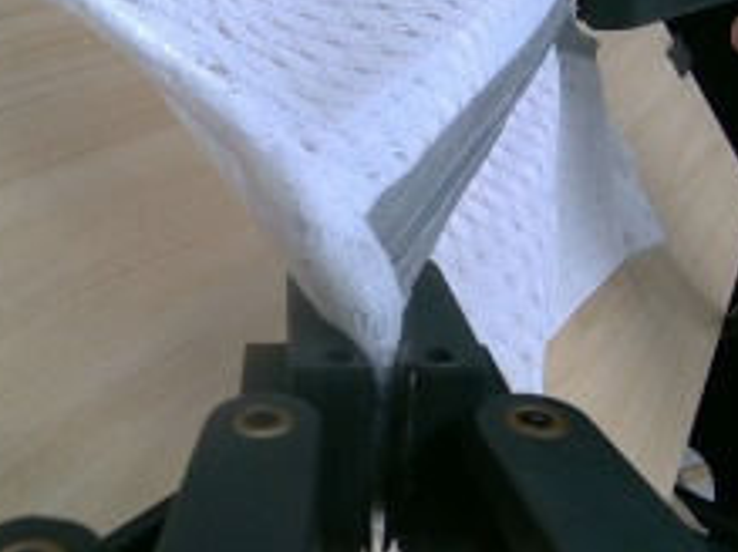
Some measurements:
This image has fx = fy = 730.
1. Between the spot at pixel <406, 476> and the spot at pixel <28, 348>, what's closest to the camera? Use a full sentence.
Looking at the spot at pixel <406, 476> and the spot at pixel <28, 348>, what sits nearer the lens is the spot at pixel <406, 476>.
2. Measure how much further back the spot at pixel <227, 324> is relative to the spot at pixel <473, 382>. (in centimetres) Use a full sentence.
Relative to the camera, the spot at pixel <227, 324> is deeper than the spot at pixel <473, 382> by 7.5 cm.
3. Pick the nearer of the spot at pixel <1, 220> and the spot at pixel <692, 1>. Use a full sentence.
Comparing the spot at pixel <1, 220> and the spot at pixel <692, 1>, the smaller distance from the camera belongs to the spot at pixel <1, 220>.
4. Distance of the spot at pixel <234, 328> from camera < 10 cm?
no
